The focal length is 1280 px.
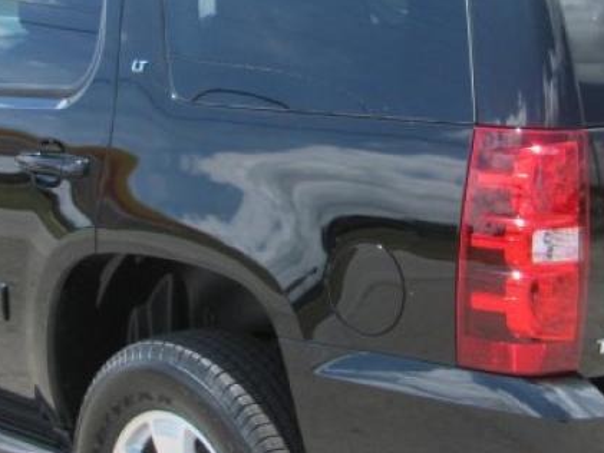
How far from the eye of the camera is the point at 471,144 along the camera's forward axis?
2.57m

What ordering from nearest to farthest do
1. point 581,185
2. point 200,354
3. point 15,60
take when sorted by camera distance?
point 581,185
point 200,354
point 15,60

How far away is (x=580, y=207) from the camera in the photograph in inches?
99.5

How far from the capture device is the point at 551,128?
99.2 inches

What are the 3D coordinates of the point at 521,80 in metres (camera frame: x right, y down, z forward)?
(0.44, -0.29, 2.55)

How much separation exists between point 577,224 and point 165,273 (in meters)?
1.29

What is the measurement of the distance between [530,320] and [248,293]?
93 centimetres

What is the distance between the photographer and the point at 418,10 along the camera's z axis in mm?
2728

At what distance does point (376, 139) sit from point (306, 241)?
268 millimetres

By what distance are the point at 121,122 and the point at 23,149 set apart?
14.6 inches

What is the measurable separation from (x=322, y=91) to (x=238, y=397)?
715 millimetres

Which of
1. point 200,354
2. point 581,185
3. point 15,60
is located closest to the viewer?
point 581,185

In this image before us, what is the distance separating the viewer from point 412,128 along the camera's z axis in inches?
104

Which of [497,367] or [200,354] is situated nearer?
[497,367]

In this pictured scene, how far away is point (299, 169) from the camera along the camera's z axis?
110 inches

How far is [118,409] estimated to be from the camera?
3.20 metres

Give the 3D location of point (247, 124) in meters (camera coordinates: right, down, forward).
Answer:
(-0.12, -0.23, 2.92)

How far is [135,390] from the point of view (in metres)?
3.12

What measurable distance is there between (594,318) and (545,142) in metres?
0.37

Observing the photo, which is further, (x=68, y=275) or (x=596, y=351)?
(x=68, y=275)

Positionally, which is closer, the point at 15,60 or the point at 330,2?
the point at 330,2

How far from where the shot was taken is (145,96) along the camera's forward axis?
318 centimetres

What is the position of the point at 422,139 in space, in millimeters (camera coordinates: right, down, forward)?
(247, -178, 2632)
